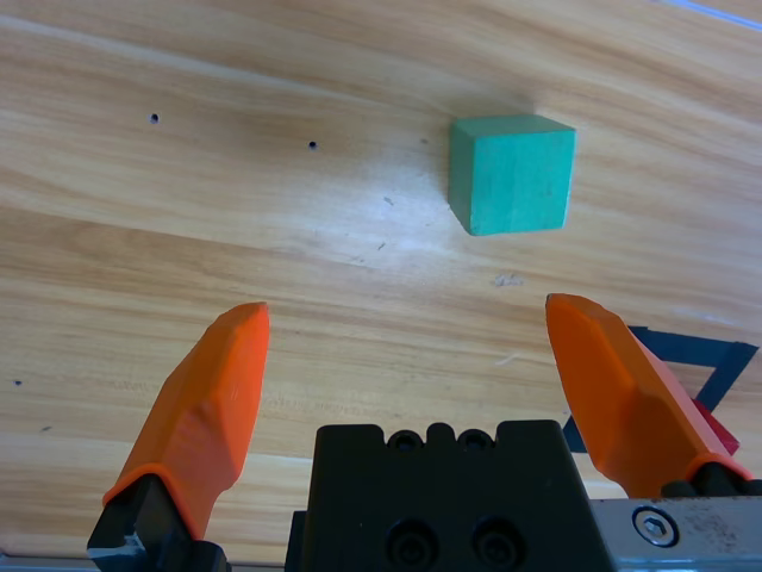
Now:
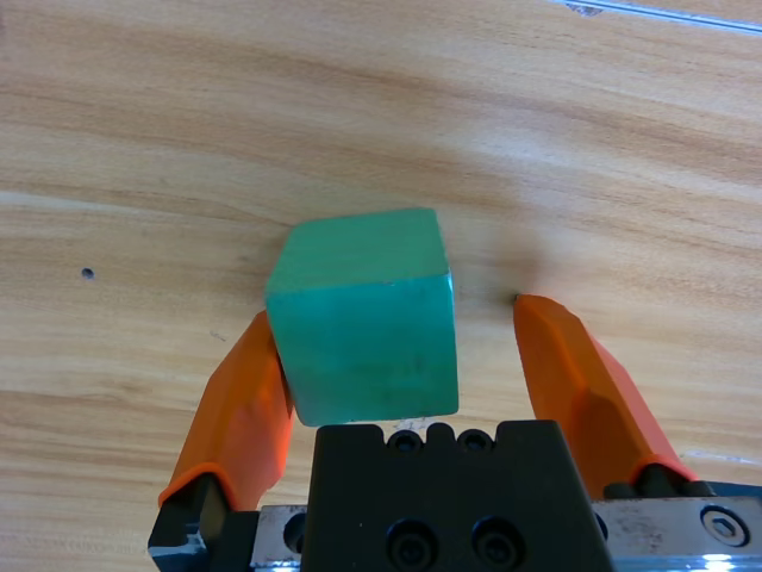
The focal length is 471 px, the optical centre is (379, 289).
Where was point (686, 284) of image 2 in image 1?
[687, 179]
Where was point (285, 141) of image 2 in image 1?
[471, 61]
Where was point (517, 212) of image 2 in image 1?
[597, 122]
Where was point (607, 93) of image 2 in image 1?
[658, 49]
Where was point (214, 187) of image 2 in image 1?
[419, 88]
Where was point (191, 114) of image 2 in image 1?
[418, 37]
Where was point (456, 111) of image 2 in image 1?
[574, 52]
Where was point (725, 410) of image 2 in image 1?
[701, 276]
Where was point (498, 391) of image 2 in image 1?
[564, 255]
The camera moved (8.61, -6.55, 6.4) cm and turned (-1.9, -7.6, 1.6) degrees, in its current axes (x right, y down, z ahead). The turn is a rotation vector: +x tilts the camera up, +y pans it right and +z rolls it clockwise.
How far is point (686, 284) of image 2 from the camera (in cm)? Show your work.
In image 1: (687, 179)
Lens distortion: small
With the camera's turn undone = (687, 179) rotated by (1.9, 7.6, -1.6) degrees = (785, 139)
Parallax in y = 139 − 284 = -145 px
Pixels from centre = 139 − 289 = -150 px
Depth = (focal length × move down − pixels from centre × move ahead) / parallax = (471 × (-6.55) − (-150) × 6.4) / (-145) = (-3085.05 − (-960)) / (-145) = -2125.05 / (-145) = 14.7 cm
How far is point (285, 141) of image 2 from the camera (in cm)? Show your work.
In image 1: (471, 61)
Lens distortion: small
With the camera's turn undone = (471, 61) rotated by (1.9, 7.6, -1.6) degrees = (533, 29)
Parallax in x = 533 − 285 = 248 px
Pixels from centre = 533 − 379 = 154 px
Depth = (focal length × move right − pixels from centre × move ahead) / parallax = (471 × 8.61 − 154 × 6.4) / 248 = (4055.31 − 985.6) / 248 = 3069.71 / 248 = 12.4 cm
